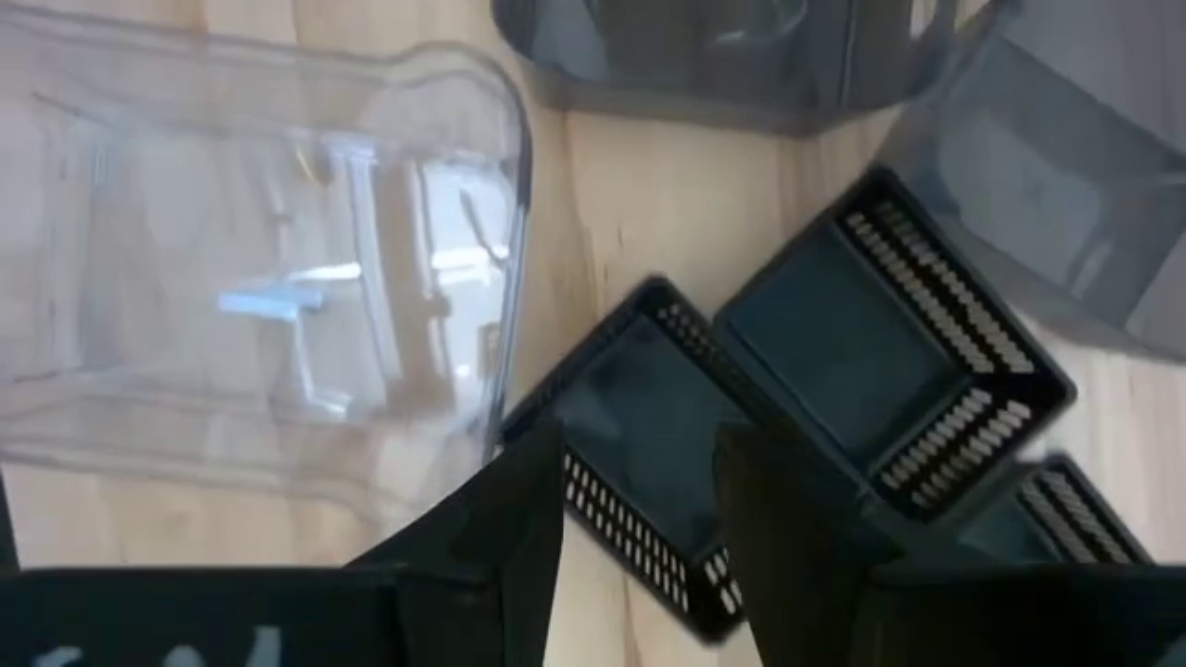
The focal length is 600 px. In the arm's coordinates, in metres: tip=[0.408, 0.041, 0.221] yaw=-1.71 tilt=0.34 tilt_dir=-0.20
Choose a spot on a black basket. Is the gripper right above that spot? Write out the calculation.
Black basket: at (875, 334)
Spot straight below the gripper: (600, 361)
Error right in the picture ~ 0.160 m
Error up in the picture ~ 0.015 m
Picture right, in the arm's axes = (cos(yaw), sin(yaw)) = (cos(-1.71), sin(-1.71)) = (-0.139, -0.990)
Picture up, in the arm's axes = (-sin(yaw), cos(yaw)) = (0.990, -0.139)
Move = error right * picture right + error up * picture up = 0.160 * (-0.139, -0.990) + 0.015 * (0.990, -0.139) = (-0.007, -0.160) m
New position = tip + move = (0.408, 0.041) + (-0.007, -0.160) = (0.401, -0.119) m
Length of the move = sqrt((-0.007)**2 + (-0.160)**2) = 0.160 m
Lined up (within 0.02 m)? 0.160 >= 0.02, so no
